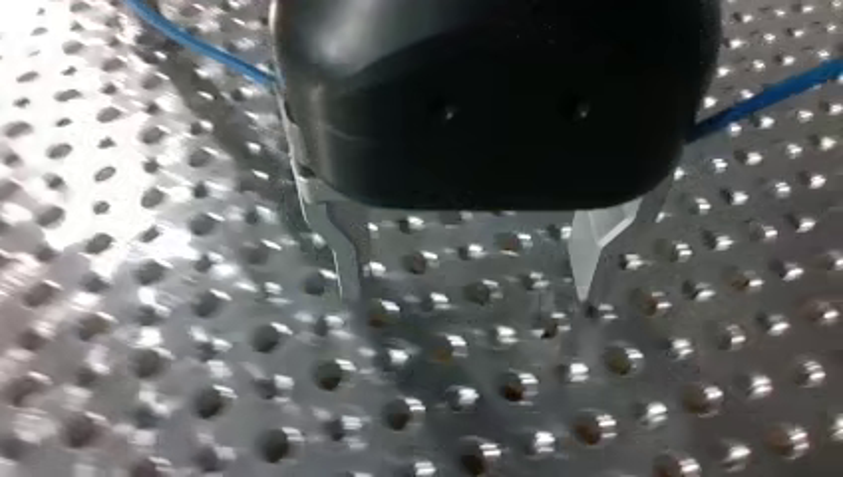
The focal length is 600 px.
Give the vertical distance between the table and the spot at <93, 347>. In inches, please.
0.0 inches
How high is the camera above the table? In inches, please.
5.4 inches
